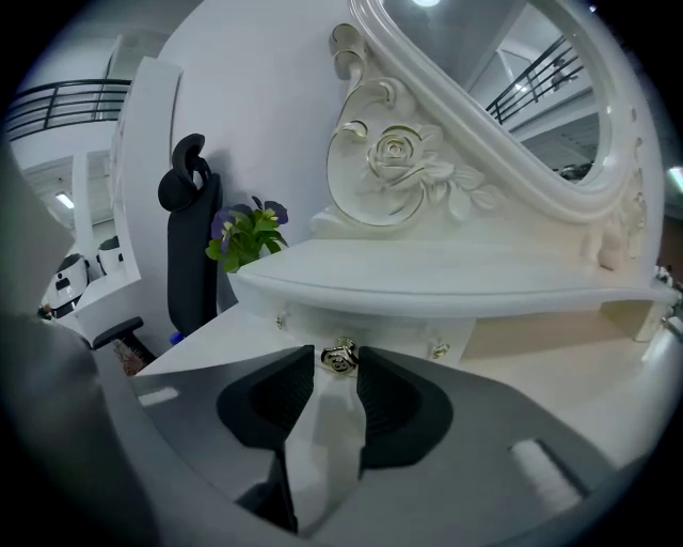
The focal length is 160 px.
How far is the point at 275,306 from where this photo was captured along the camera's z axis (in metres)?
0.120

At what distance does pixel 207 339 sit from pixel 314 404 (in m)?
0.167

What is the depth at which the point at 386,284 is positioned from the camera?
81mm

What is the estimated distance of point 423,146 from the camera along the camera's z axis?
139 mm

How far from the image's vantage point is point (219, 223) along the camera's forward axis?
0.568 ft

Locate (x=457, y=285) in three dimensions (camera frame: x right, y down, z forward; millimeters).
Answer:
(59, 8, 72)

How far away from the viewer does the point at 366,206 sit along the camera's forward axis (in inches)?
7.28

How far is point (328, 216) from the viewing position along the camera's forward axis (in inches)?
8.05

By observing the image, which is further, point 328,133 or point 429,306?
point 328,133

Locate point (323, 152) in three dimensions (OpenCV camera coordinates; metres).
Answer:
(-0.030, -0.212, 0.253)

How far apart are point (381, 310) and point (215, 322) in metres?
0.251

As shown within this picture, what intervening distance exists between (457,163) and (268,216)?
0.760 feet

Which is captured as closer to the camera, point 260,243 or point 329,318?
point 329,318

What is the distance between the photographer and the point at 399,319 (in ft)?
0.347

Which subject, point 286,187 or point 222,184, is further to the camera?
point 222,184

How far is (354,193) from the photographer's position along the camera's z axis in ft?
0.603

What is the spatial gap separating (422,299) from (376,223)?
0.450 feet
